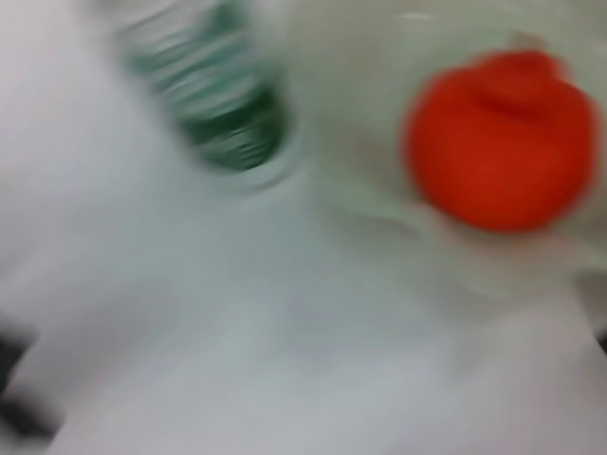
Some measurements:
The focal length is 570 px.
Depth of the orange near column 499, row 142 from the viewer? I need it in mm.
approximately 244 millimetres
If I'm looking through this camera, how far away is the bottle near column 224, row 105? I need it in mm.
approximately 242 millimetres
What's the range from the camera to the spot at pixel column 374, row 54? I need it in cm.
approximately 32.6 centimetres
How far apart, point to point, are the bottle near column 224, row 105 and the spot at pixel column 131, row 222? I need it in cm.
approximately 10.8 centimetres
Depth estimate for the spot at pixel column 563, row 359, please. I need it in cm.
approximately 26.9 centimetres
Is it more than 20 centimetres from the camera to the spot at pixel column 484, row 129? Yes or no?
yes
